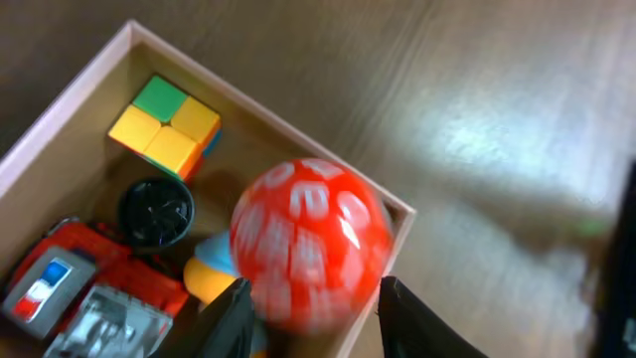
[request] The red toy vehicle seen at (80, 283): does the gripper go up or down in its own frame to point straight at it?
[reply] Down
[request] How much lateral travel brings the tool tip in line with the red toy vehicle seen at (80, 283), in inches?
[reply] 4.9 inches left
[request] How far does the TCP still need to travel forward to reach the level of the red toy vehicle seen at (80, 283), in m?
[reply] Approximately 0.055 metres
